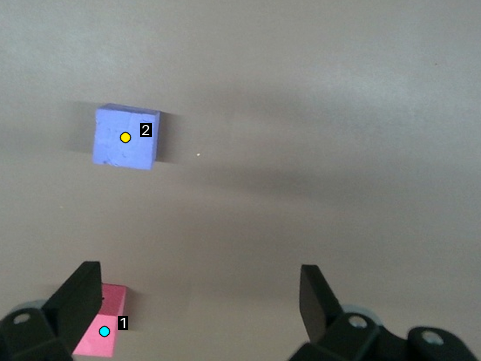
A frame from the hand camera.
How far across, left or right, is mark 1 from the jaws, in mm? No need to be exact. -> Roughly 131mm left for mark 1.
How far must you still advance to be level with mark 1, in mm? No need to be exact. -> Still 221mm.
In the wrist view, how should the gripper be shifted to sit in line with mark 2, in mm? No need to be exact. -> Move 90mm left and 64mm up.
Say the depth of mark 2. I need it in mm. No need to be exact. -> I'd estimate 350mm.
